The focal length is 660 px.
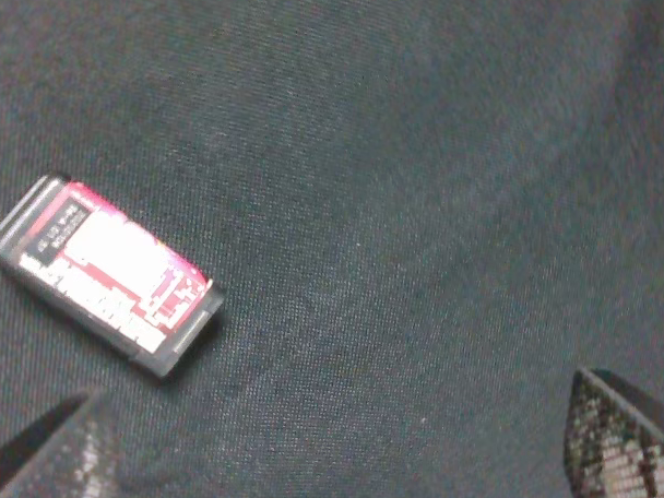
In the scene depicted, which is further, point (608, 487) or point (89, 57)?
point (89, 57)

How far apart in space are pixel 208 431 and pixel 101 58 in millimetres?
170

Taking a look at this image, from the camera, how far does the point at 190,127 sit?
285 millimetres

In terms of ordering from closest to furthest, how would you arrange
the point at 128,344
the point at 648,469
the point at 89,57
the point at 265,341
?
the point at 648,469 < the point at 128,344 < the point at 89,57 < the point at 265,341

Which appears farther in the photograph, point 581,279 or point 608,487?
point 581,279

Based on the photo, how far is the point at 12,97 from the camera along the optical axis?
0.859 feet

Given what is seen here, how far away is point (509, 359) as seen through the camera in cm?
35.7

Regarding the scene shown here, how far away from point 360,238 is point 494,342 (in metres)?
0.097

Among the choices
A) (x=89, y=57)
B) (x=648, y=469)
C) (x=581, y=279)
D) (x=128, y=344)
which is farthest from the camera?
(x=581, y=279)

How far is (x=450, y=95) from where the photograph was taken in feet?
1.061

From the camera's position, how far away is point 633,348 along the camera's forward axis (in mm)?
384

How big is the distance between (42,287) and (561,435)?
0.288 m

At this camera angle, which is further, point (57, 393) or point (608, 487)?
point (57, 393)

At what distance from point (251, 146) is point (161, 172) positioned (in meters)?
0.041

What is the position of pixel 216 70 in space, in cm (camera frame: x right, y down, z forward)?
(-5.0, -7.7, 28.5)

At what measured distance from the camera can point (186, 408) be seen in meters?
0.302

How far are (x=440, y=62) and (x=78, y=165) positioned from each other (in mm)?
173

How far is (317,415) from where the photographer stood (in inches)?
12.75

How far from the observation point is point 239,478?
0.315 metres

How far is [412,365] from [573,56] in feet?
0.591

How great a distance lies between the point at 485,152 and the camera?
1.096 ft

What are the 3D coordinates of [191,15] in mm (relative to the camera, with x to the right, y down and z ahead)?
(-59, -98, 279)

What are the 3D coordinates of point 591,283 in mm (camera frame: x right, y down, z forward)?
(144, 19, 368)
